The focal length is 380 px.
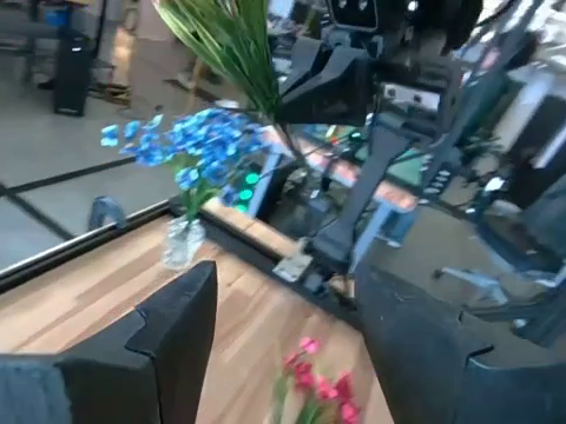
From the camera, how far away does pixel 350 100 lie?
0.965 ft

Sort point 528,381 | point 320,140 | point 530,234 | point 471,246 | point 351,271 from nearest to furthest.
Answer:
point 528,381, point 351,271, point 320,140, point 530,234, point 471,246

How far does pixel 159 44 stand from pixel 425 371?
6290 mm

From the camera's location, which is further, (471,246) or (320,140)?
(471,246)

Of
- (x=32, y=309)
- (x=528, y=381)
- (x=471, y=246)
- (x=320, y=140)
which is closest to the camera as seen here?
(x=528, y=381)

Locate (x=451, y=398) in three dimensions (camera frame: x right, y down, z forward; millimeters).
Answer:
(28, 31, 65)

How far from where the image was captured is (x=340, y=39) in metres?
0.31

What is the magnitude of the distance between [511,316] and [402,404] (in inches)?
27.70

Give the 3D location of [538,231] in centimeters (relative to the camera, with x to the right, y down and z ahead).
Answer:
(183.8, 14.2, 287.3)

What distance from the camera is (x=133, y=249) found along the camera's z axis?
28.40 inches

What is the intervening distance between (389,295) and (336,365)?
0.65m

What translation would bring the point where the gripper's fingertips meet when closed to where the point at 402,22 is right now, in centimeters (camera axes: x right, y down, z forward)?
(9.1, -16.8, 19.6)

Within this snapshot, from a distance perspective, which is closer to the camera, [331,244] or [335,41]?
[335,41]

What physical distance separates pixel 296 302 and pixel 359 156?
1.28m

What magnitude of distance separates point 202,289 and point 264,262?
761 millimetres

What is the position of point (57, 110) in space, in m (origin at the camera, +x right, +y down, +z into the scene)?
(-1.928, -0.871, 3.118)

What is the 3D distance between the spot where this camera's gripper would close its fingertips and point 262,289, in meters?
0.68

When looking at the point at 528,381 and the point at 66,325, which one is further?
the point at 66,325

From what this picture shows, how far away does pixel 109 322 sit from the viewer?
559mm

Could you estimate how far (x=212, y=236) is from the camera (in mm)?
850

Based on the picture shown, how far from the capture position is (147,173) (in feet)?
9.25

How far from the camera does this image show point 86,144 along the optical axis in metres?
2.81

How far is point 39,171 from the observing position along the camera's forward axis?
2286 millimetres

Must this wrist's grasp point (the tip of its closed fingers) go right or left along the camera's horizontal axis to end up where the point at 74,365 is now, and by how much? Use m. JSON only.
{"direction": "left", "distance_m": 0.022}

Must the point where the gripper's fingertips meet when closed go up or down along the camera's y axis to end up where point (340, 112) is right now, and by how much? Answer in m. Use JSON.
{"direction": "up", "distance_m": 0.096}

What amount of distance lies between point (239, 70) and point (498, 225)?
10.318ft

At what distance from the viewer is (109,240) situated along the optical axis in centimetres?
71.2
